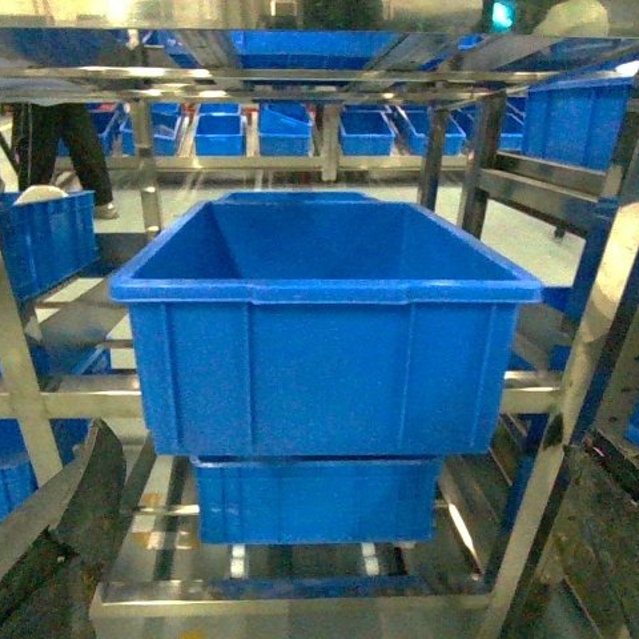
The blue bin: nearer than 48cm to the end effector's fingertips? Reply YES or NO. Answer: YES
